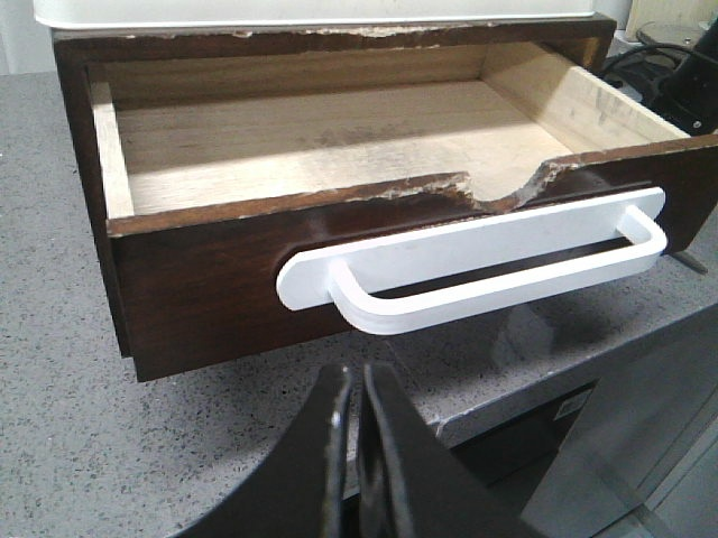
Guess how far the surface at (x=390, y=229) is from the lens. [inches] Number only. 9
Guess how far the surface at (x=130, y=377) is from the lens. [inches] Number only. 14
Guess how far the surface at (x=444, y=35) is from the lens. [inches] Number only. 12
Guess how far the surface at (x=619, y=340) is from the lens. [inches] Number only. 17
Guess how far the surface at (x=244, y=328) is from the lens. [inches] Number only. 9
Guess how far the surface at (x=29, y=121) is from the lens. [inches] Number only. 23
